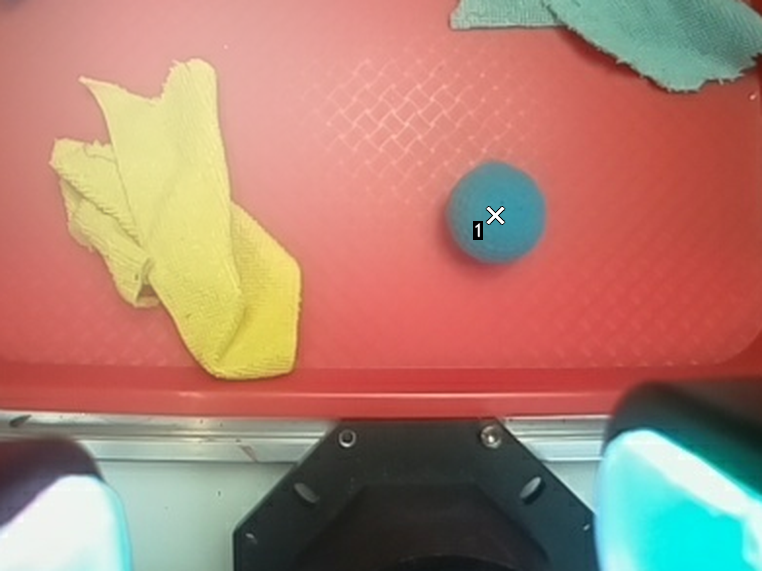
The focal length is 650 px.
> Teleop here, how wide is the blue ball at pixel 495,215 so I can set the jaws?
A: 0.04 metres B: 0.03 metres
A: 0.04 metres
